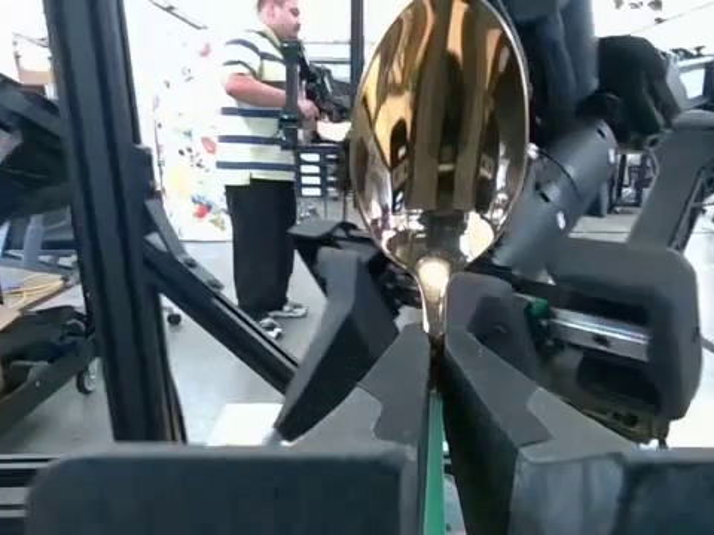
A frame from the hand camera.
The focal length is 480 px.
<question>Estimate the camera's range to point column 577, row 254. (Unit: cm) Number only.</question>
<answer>14.2</answer>
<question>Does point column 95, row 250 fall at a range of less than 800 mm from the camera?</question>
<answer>Yes</answer>
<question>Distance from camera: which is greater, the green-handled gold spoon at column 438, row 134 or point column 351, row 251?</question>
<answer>point column 351, row 251</answer>
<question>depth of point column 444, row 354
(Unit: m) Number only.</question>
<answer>0.090</answer>
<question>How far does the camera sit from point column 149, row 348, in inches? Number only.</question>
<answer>13.6</answer>
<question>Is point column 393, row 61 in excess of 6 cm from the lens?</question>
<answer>Yes</answer>
